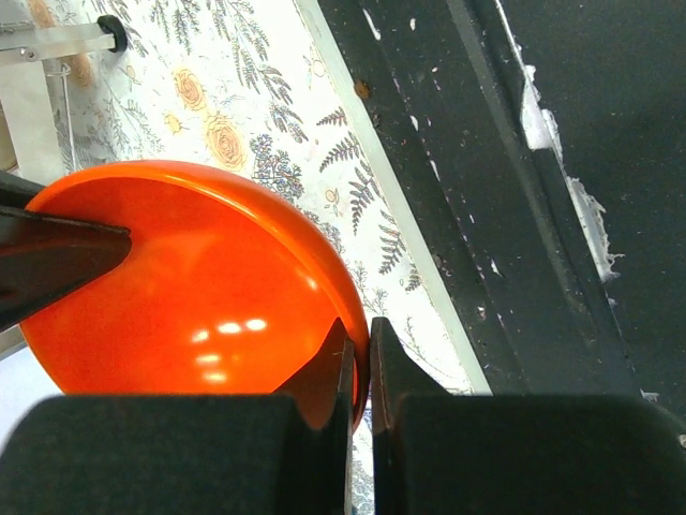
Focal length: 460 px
Which is farther from the spot the photo was taken from, the point at (278, 376) or the point at (29, 122)? The point at (29, 122).
What distance is the point at (299, 436) from the camera at? 4.1 cm.
Please tell me the depth of the point at (249, 55) as seen from the camera. 26.9 cm.
Distance from camera: which is greater, the point at (300, 133) or the point at (215, 267)? The point at (300, 133).
Distance of the point at (299, 436) relative to the point at (249, 55)? 26.8 cm.
Give me the direct distance from the point at (595, 137) to the point at (29, 122). 35.8 cm.
